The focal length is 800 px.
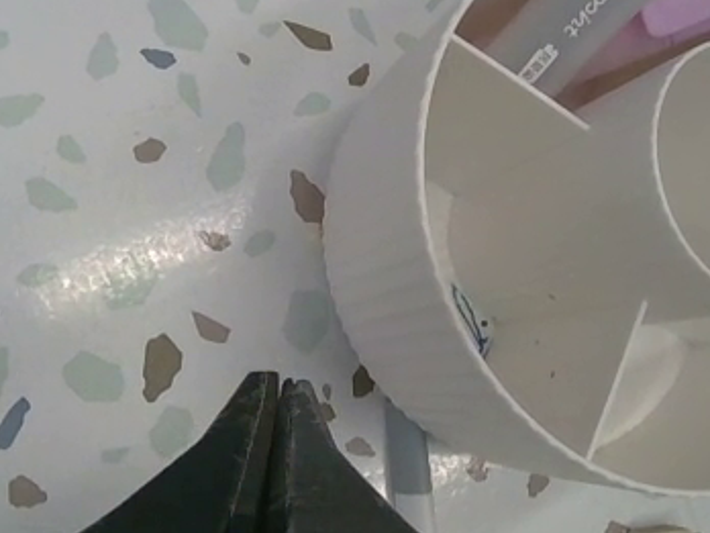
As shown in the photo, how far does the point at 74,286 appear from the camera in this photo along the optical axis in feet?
0.778

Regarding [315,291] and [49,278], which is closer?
[49,278]

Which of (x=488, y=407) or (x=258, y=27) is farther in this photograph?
(x=258, y=27)

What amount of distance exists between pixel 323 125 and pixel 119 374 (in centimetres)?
10.7

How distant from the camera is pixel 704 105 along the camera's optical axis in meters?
0.201

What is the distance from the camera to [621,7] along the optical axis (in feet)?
0.675

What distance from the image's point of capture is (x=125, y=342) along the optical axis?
0.240 meters

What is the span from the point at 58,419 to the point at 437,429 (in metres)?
0.110

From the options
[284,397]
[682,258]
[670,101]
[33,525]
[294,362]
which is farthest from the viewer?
[294,362]

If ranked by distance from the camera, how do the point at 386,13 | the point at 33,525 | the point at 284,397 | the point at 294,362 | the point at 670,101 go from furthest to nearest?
the point at 386,13 → the point at 294,362 → the point at 33,525 → the point at 670,101 → the point at 284,397

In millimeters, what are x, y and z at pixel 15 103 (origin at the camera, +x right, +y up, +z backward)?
(-104, 50, -239)

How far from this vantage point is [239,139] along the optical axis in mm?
263

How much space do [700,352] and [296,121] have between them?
153 mm

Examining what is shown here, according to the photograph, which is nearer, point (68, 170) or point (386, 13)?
point (68, 170)

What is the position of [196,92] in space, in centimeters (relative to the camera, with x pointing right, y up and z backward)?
(-5.2, 5.7, -26.0)

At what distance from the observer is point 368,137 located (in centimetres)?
20.7

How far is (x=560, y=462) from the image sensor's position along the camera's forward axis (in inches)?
7.28

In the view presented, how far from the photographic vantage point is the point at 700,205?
21.6cm

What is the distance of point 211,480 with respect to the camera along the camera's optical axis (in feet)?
0.301

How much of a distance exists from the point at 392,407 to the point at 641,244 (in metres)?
0.111

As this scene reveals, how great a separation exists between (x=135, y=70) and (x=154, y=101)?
11 millimetres

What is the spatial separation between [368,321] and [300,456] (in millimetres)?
113

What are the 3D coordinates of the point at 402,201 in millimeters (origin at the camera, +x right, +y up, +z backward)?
(11, 15, -182)
